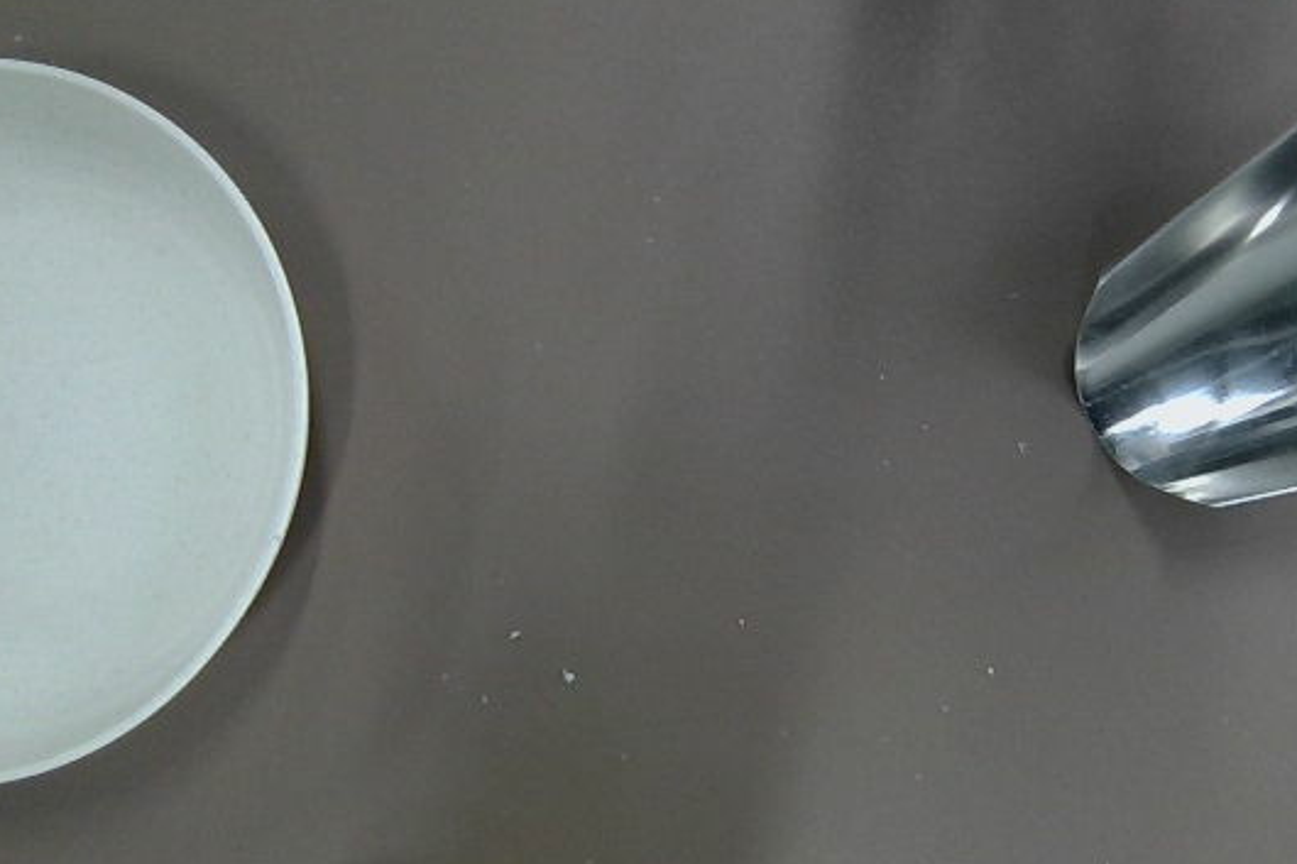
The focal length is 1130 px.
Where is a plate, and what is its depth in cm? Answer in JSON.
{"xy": [140, 368], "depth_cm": 33.0}
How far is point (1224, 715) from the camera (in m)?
0.315
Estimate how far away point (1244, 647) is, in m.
0.315
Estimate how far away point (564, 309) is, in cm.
32.9
